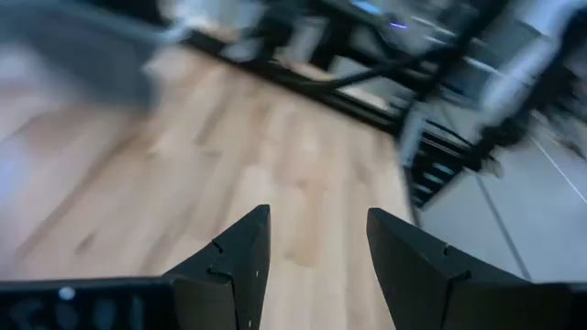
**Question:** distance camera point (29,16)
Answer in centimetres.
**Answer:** 37.6

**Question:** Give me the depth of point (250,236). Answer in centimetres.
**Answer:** 7.9

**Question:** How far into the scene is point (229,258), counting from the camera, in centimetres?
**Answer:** 6.6

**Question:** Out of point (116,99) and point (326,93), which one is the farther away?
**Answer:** point (326,93)

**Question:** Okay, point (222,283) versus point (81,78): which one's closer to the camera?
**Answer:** point (222,283)

